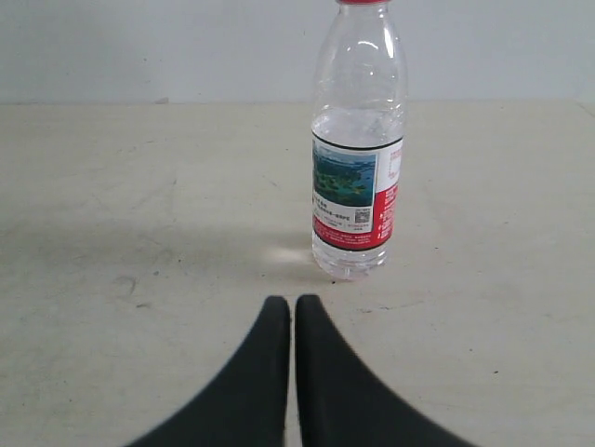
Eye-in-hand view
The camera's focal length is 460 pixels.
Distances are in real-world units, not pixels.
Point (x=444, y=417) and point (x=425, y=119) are 16.7 in apart.
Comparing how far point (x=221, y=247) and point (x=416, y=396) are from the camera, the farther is point (x=221, y=247).
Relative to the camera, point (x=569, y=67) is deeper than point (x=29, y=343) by 11.3 in.
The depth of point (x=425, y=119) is 24.3 in.
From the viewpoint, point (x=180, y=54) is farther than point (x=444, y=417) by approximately 14.2 in.
